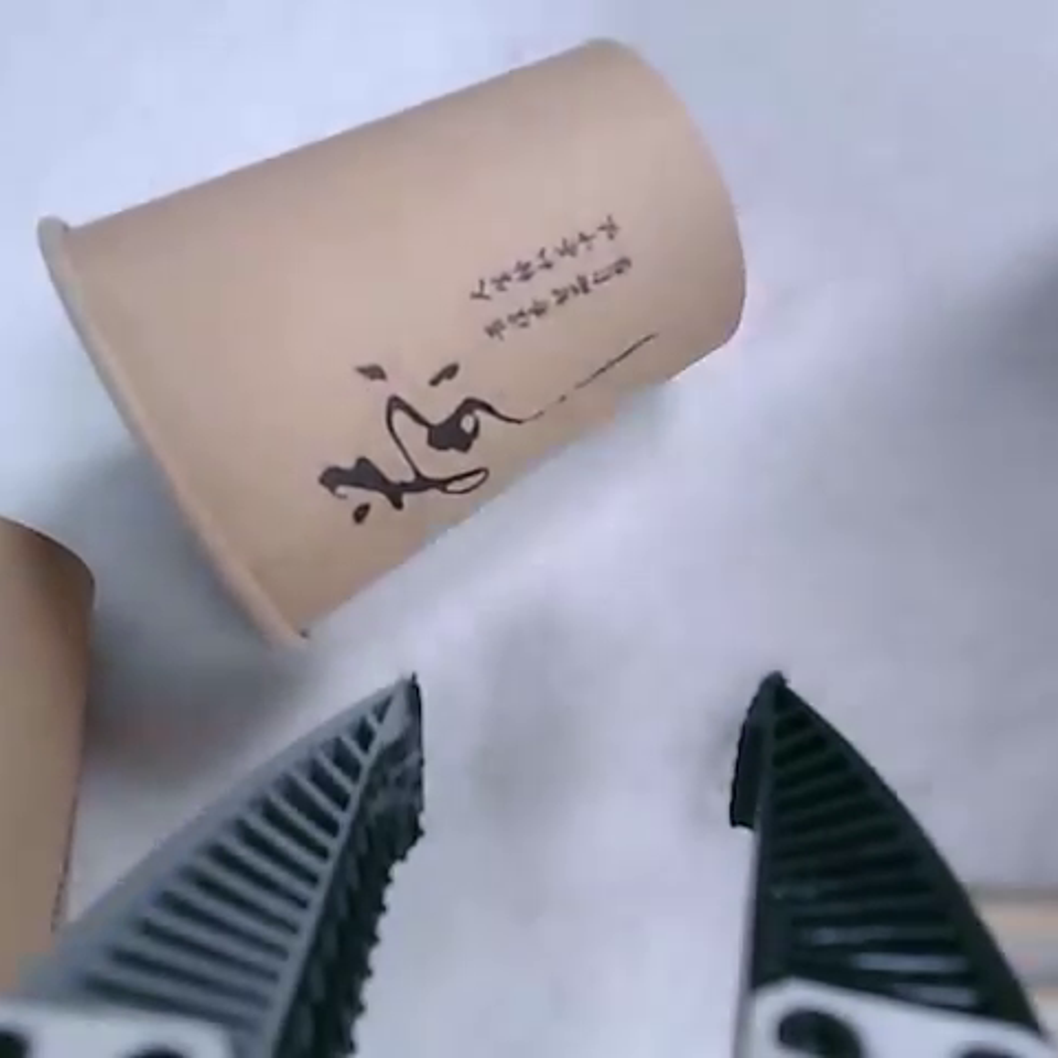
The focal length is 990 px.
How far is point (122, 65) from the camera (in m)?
0.234
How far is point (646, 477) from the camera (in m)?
0.172
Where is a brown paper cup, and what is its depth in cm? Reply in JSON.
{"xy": [353, 329], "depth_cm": 12.2}
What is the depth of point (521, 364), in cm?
13.1
